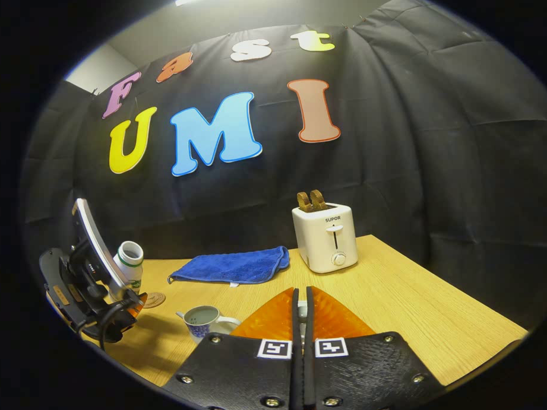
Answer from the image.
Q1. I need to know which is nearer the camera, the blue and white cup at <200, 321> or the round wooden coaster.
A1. the blue and white cup

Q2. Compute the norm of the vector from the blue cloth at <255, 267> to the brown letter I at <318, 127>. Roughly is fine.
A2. approx. 576 millimetres

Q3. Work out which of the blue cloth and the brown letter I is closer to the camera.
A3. the blue cloth

